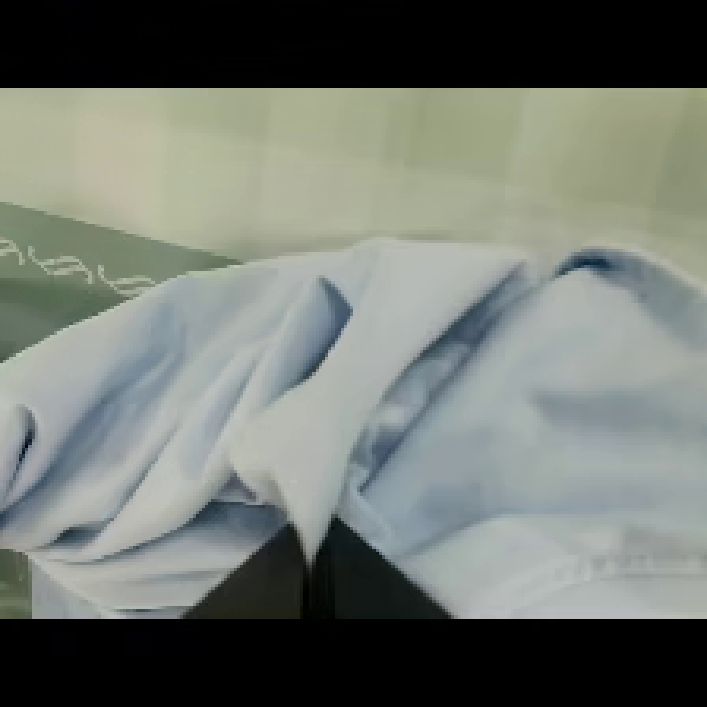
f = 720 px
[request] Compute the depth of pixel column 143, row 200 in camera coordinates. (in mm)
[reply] Estimated at 265 millimeters.
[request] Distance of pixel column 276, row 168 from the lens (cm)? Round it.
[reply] Depth: 24 centimeters.
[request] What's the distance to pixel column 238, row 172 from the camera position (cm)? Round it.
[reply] Approximately 24 centimeters.
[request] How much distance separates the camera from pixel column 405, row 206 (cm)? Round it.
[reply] The camera is 22 centimeters from pixel column 405, row 206.
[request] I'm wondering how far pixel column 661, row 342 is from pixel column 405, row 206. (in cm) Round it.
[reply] Roughly 8 centimeters.
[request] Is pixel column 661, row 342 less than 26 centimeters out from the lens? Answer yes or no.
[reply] yes
